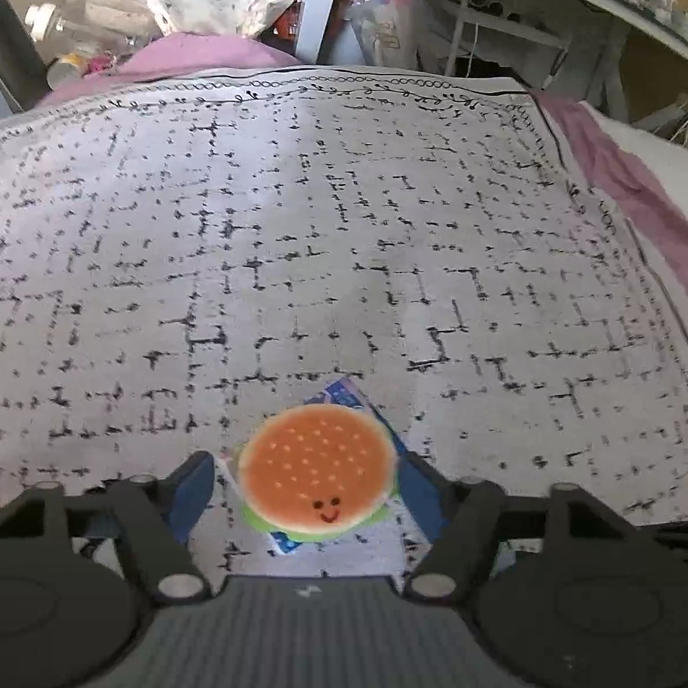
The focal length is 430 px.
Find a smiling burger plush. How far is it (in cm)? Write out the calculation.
Position in the image: (317, 470)
Endpoints: (247, 505), (388, 434)
Size in the image = sqrt((388 - 247)**2 + (505 - 434)**2) = 158 px
True size ~ 5.8 cm
Distance from the camera = focal length * true size / size in the image = 430 * 5.8 / 158 = 15.8 cm
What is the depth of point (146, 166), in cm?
33.3
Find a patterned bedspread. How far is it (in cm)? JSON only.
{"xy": [127, 277], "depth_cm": 26.7}
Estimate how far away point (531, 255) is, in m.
0.284
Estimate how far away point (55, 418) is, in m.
0.212
